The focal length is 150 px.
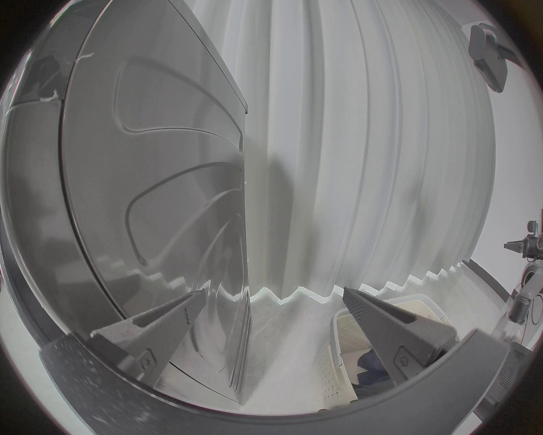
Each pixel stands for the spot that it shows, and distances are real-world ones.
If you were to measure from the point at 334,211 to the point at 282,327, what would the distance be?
574 mm

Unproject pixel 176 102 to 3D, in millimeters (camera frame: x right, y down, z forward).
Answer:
(-75, -89, 84)

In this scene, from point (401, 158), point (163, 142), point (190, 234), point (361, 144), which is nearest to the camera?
point (163, 142)

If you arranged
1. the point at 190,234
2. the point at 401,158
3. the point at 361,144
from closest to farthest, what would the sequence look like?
1. the point at 190,234
2. the point at 361,144
3. the point at 401,158

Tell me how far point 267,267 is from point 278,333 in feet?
1.04

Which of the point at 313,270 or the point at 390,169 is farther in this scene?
the point at 313,270

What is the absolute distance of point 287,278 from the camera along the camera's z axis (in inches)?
26.21

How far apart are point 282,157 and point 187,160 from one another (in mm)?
444

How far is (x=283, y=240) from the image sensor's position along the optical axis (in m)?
0.60

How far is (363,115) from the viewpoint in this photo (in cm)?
41.0

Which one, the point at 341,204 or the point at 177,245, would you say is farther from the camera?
the point at 341,204

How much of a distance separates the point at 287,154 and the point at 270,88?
28.2 cm

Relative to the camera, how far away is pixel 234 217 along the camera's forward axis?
287 millimetres

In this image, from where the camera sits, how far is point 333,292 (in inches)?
30.29

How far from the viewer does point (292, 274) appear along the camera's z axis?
2.222ft

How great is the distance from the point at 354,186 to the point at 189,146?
558 mm

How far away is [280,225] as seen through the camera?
0.59m

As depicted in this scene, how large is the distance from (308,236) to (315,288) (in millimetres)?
325

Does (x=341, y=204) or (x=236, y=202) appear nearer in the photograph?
(x=236, y=202)

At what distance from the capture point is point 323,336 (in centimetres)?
52.3

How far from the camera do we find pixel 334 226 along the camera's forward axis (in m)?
0.60

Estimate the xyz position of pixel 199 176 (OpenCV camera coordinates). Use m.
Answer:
(-0.075, -0.042, 0.142)

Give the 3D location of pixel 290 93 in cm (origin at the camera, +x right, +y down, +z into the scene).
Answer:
(6.8, -43.2, 41.8)
